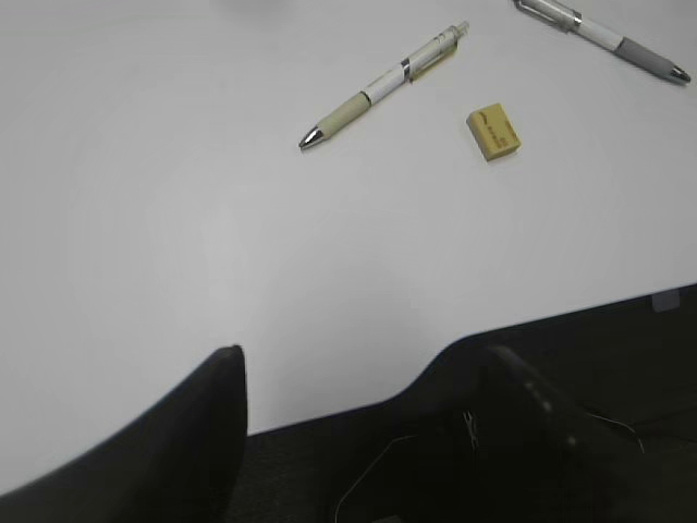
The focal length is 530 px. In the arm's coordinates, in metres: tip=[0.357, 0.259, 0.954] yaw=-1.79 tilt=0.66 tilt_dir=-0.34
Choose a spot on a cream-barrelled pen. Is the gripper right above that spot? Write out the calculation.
Cream-barrelled pen: pixel (443, 44)
Spot straight below the gripper: (324, 397)
Error right in the image ≈ 0.074 m
Error up in the image ≈ 0.228 m
Image right, in the arm's axes = (cos(yaw), sin(yaw)) = (cos(-1.79), sin(-1.79)) = (-0.217, -0.976)
Image up, in the arm's axes = (-sin(yaw), cos(yaw)) = (0.976, -0.217)
Move = error right * image right + error up * image up = 0.074 * (-0.217, -0.976) + 0.228 * (0.976, -0.217) = (0.206, -0.122) m
New position = tip + move = (0.357, 0.259) + (0.206, -0.122) = (0.563, 0.137) m
Length of the move = sqrt(0.206^2 + (-0.122)^2) = 0.239 m
Lined up (within 0.02 m)? 0.239 >= 0.02, so no
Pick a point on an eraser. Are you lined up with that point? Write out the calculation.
Eraser: pixel (492, 130)
Spot straight below the gripper: (324, 397)
Error right in the image ≈ 0.103 m
Error up in the image ≈ 0.164 m
Image right, in the arm's axes = (cos(yaw), sin(yaw)) = (cos(-1.79), sin(-1.79)) = (-0.217, -0.976)
Image up, in the arm's axes = (-sin(yaw), cos(yaw)) = (0.976, -0.217)
Move = error right * image right + error up * image up = 0.103 * (-0.217, -0.976) + 0.164 * (0.976, -0.217) = (0.138, -0.136) m
New position = tip + move = (0.357, 0.259) + (0.138, -0.136) = (0.495, 0.123) m
Length of the move = sqrt(0.138^2 + (-0.136)^2) = 0.194 m
Lined up (within 0.02 m)? 0.194 >= 0.02, so no
